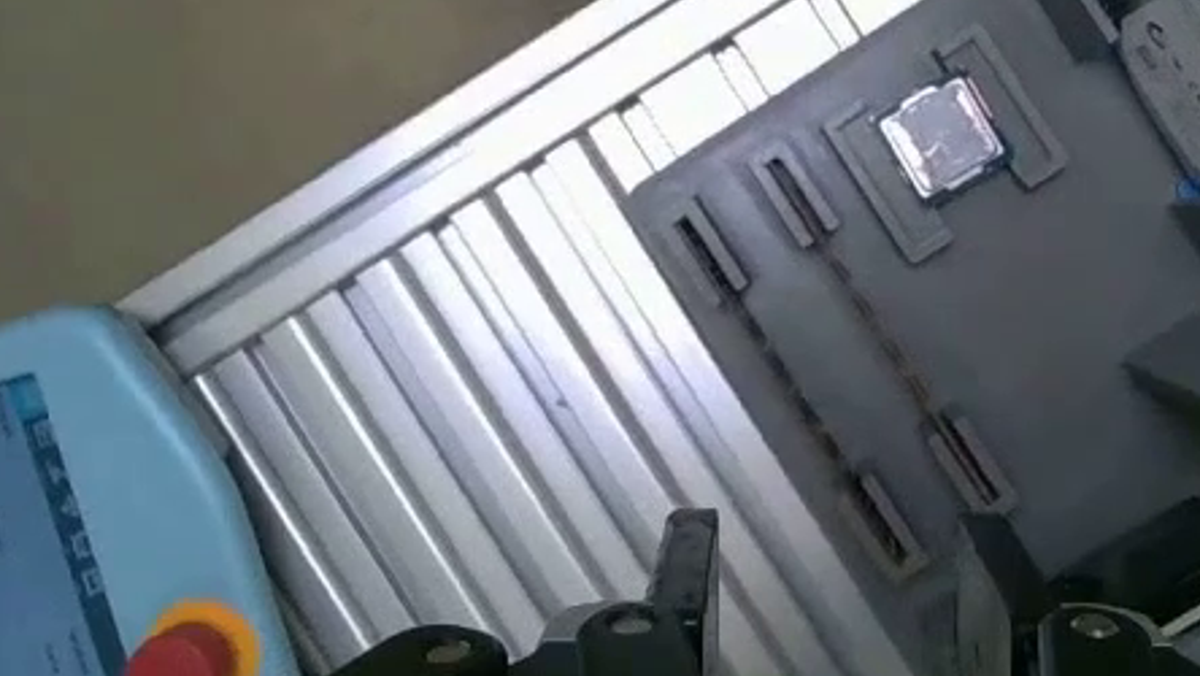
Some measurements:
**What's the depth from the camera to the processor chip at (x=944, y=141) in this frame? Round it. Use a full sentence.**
The processor chip at (x=944, y=141) lies at roughly 0.36 metres from the camera.

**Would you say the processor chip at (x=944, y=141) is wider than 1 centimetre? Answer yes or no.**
Yes.

